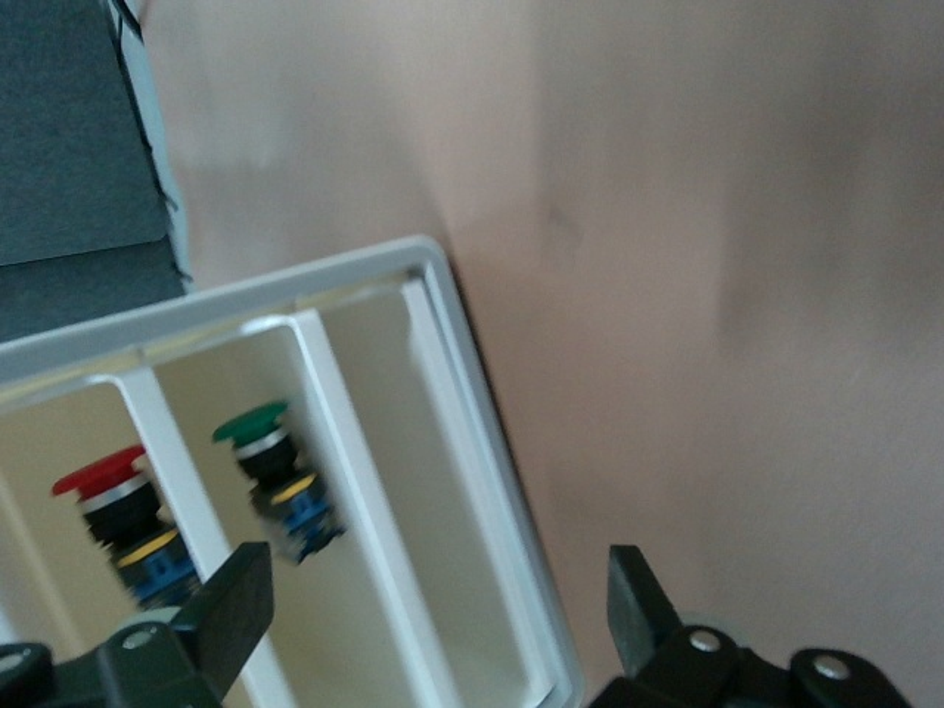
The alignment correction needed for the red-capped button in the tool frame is 14.9cm to the left and 0.6cm up.
